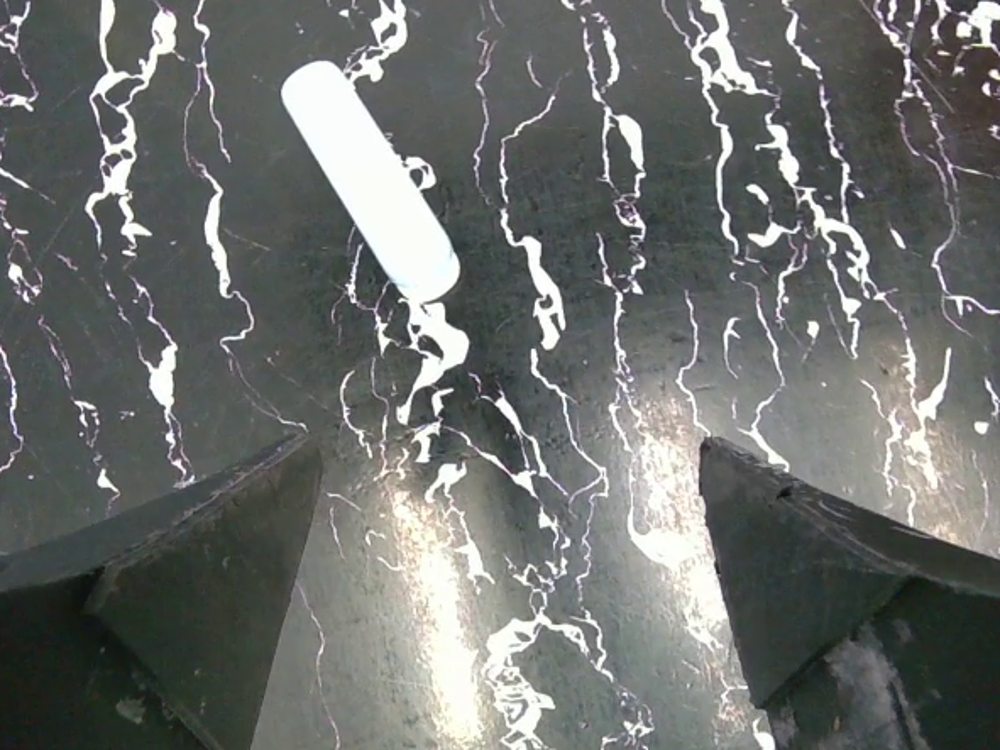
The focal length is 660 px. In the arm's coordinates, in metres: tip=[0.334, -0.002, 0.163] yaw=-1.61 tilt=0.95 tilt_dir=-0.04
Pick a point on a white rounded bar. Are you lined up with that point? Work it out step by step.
White rounded bar: at (371, 180)
Where the gripper would land, going straight down: (505, 435)
Error right in the picture ≈ -0.054 m
Error up in the picture ≈ 0.101 m
Picture right, in the arm's axes = (cos(yaw), sin(yaw)) = (cos(-1.61), sin(-1.61)) = (-0.039, -0.999)
Picture up, in the arm's axes = (-sin(yaw), cos(yaw)) = (0.999, -0.039)
Move = error right × picture right + error up × picture up = -0.054 × (-0.039, -0.999) + 0.101 × (0.999, -0.039) = (0.103, 0.050) m
New position = tip + move = (0.334, -0.002) + (0.103, 0.050) = (0.437, 0.048) m
Length of the move = √(0.103² + 0.050²) = 0.114 m
Lined up (within 0.02 m)? 0.114 ≥ 0.02, so no
